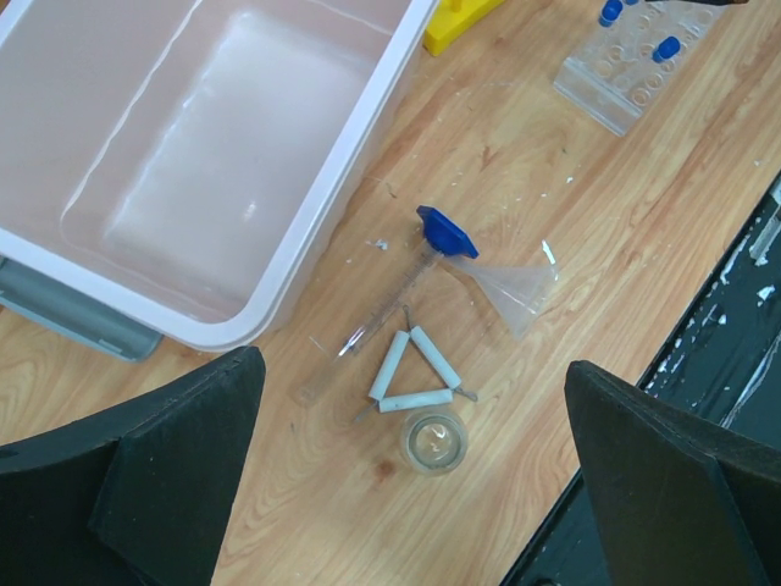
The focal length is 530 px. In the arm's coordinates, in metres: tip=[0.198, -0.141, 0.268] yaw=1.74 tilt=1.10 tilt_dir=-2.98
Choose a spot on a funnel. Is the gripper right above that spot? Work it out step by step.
Funnel: at (514, 286)
Where the gripper would land: (413, 398)
Offset right in the image: about 0.078 m
Offset up in the image: about 0.090 m
Image right, in the arm's axes = (cos(yaw), sin(yaw)) = (cos(1.74), sin(1.74)) = (-0.168, 0.986)
Image up, in the arm's axes = (-sin(yaw), cos(yaw)) = (-0.986, -0.168)
Move = offset right * image right + offset up * image up = 0.078 * (-0.168, 0.986) + 0.090 * (-0.986, -0.168) = (-0.102, 0.062) m
Target = tip + move = (0.198, -0.141) + (-0.102, 0.062) = (0.096, -0.079) m
Distance to move = sqrt((-0.102)^2 + 0.062^2) = 0.119 m
Lined up (within 0.02 m)? 0.119 >= 0.02, so no
